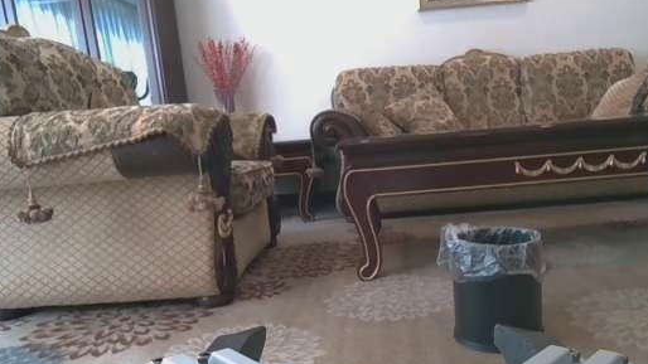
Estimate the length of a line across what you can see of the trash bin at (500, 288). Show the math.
Actual size ≈ 19.8 cm
Edge pixels: (455, 287), (540, 289)
Size in the image = √((540 − 455)² + (289 − 287)²) = 85 px
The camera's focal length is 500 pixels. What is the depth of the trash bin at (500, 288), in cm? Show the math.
Distance = focal length × actual size / size in the image = 500 × 19.8 / 85 = 116.5 cm
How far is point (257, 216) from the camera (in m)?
2.173
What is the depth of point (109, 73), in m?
2.204
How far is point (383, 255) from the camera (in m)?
2.175
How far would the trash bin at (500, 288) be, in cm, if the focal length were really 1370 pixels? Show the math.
Distance = focal length × actual size / size in the image = 1370 × 19.8 / 85 = 319.1 cm
